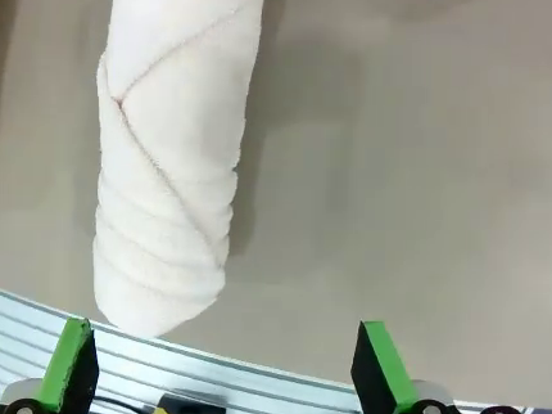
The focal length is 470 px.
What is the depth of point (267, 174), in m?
0.275
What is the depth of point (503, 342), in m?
0.291
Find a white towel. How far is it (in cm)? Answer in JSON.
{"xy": [177, 61], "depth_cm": 19.5}
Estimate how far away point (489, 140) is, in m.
0.250
